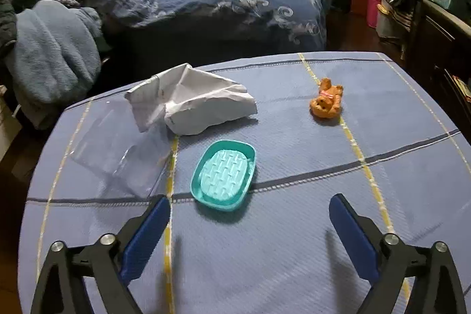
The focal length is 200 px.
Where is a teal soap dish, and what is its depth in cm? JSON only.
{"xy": [223, 173], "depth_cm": 14.5}
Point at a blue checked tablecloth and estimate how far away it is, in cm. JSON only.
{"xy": [318, 243], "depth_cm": 11.6}
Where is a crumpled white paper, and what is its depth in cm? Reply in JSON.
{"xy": [191, 103], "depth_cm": 16.6}
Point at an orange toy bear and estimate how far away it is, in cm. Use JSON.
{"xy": [326, 105], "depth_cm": 17.7}
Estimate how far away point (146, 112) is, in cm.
16.1
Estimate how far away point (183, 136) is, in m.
0.183
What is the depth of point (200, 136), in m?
0.182
